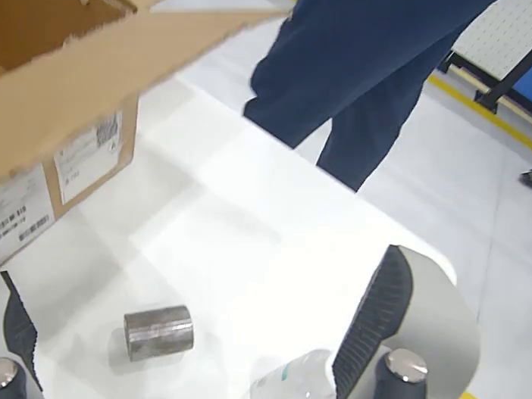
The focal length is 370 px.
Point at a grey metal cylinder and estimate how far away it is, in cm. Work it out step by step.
Location: (164, 331)
Endpoints: (126, 338), (192, 327)
Apparent size = √((192 − 126)² + (338 − 327)²) = 67 px
Real size ≈ 4.7 cm
Depth = focal length × real size ÷ apparent size = 370 × 4.7 ÷ 67 = 26.0 cm
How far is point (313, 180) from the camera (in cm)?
41.8
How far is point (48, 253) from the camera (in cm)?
31.9
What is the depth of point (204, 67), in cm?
146.1
